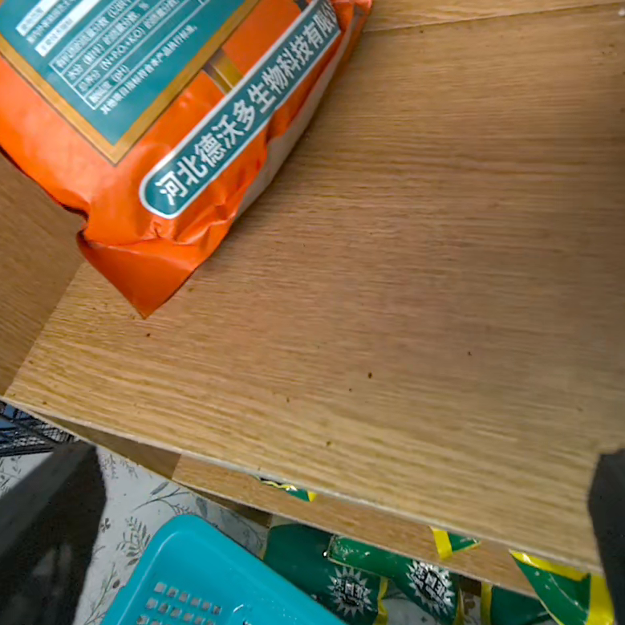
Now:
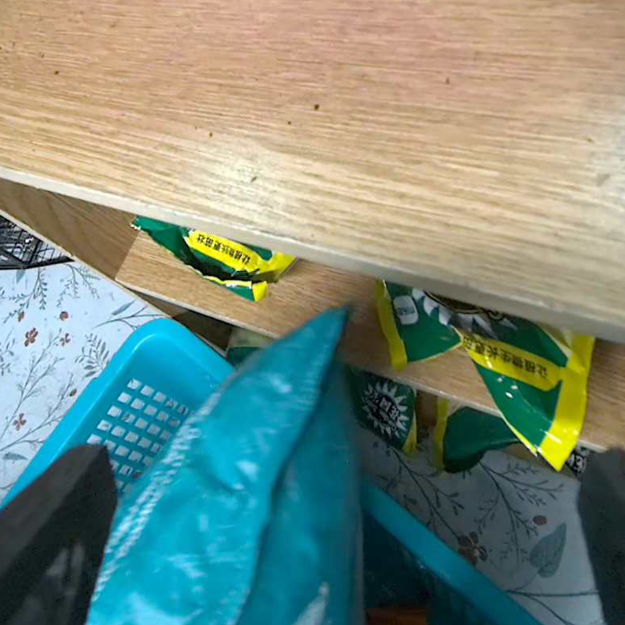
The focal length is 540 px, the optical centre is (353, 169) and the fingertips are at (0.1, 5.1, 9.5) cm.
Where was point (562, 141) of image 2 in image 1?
[560, 411]
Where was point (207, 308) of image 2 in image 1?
[259, 503]
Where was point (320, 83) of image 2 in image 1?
[370, 352]
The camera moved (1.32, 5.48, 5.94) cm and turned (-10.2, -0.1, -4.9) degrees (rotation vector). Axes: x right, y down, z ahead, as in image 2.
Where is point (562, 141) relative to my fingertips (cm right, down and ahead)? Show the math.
In image 1: (560, 411)
Lens distortion: small, but non-square pixels can throw off triangulation
Estimated depth ~ 13.4 cm
Right of the camera = (x - centre x) * depth / focal length = (562 - 353) * 13.4 / 540 = 5.2 cm
Down from the camera = (y - centre y) * depth / focal length = (141 - 169) * 13.4 / 540 = -0.7 cm
Offset = (right, down, depth) - fingertips = (5.2, -0.7, 13.4) - (0.1, 5.1, 9.5) = (5.1, -5.8, 3.9) cm
Between the fingers? no
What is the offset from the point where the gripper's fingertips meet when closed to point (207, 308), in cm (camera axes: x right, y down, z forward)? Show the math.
In image 1: (259, 503)
Lens distortion: small, but non-square pixels can throw off triangulation
Estimated depth ~ 31.8 cm
Right of the camera ~ -8.6 cm
Down from the camera ~ 7.6 cm
Offset = (right, down, depth) - fingertips = (-8.6, 7.6, 31.8) - (0.1, 5.1, 9.5) = (-8.7, 2.5, 22.3) cm
Between the fingers? no
